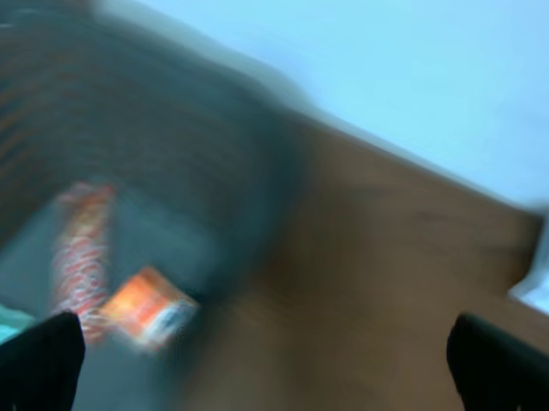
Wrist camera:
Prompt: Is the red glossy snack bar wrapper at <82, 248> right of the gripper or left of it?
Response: left

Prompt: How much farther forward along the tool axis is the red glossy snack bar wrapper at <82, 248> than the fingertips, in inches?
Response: approx. 12.0 in

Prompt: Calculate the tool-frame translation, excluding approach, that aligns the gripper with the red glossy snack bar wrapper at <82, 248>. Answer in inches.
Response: 8.3 in to the left / 7.0 in down

